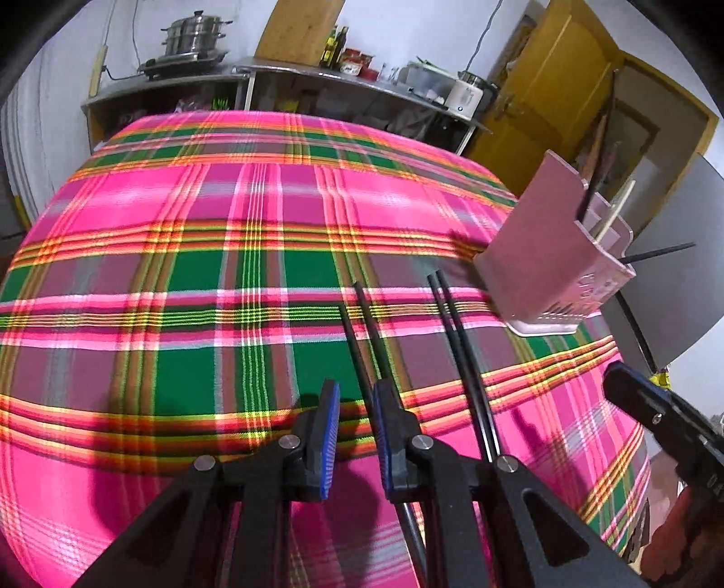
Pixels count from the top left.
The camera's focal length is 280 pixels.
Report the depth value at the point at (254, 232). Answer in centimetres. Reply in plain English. The range from the camera to the point at (254, 232) is 19.2 cm.
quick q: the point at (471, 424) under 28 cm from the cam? yes
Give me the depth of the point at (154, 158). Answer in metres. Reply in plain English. From where the picture was taken, the point at (154, 158) is about 0.213 m away.
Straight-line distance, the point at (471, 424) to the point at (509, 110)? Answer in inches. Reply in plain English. distance from the point at (471, 424) to the point at (509, 110) is roughly 63.2 in
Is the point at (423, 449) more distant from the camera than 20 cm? no
